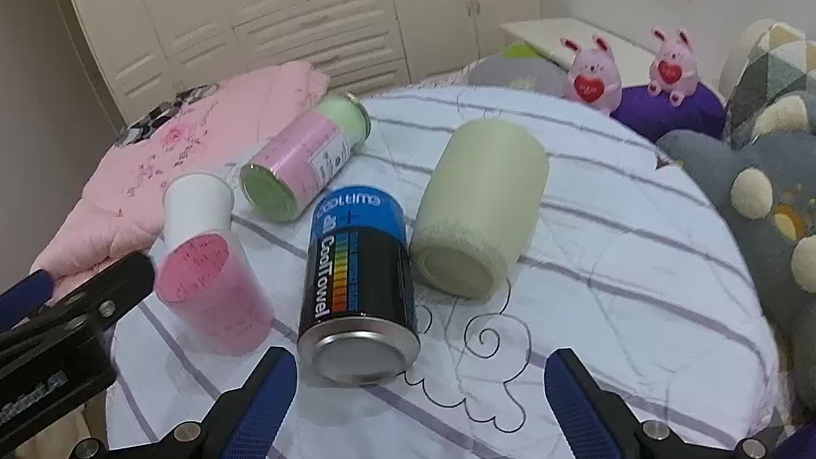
- the pale green cup at 475,221 physical width: 7 centimeters
- viewer distance to the pale green cup at 475,221: 21 centimeters
- range to the pink-green canister at 288,173: 30 centimeters
- spatial distance the pale green cup at 475,221 to the pink-green canister at 288,173: 17 centimeters
